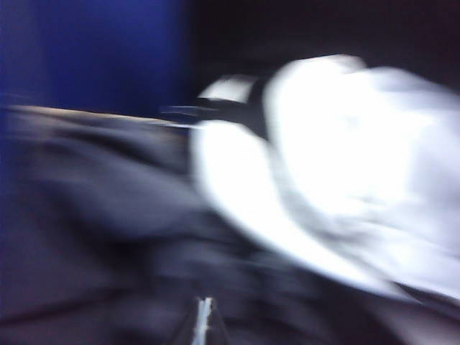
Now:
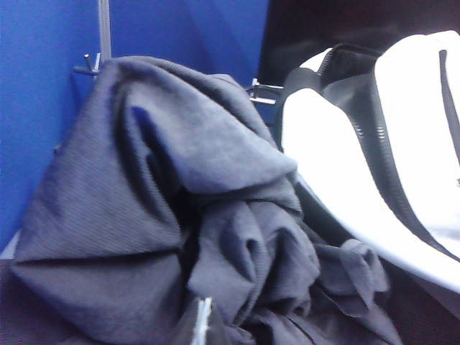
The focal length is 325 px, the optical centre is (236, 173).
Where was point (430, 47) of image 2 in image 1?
[343, 77]
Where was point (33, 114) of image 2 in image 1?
out of view
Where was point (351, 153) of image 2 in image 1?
[274, 185]
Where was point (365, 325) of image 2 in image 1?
[296, 327]
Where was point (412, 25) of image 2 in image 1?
[333, 51]
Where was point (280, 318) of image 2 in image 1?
hidden
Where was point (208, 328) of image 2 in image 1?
on the gripper
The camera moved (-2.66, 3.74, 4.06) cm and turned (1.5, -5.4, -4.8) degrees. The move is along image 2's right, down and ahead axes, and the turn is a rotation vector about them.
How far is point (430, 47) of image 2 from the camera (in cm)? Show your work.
Same point in image 1: (343, 77)
Lens distortion: small
Corrected for the turn = (343, 77) rotated by (-1.5, 5.4, 4.8) degrees = (385, 94)
Parallax in y = 94 − 47 = 47 px
Pixels from centre = 94 − 173 = -79 px
Depth = (focal length × move down − pixels from centre × move ahead) / parallax = (325 × 3.74 − (-79) × 4.06) / 47 = (1215.5 − (-320.74)) / 47 = 1536.24 / 47 = 32.7 cm
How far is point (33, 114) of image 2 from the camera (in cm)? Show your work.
Same point in image 1: out of view, so can't triangulate
Depth ≈ 31.2 cm
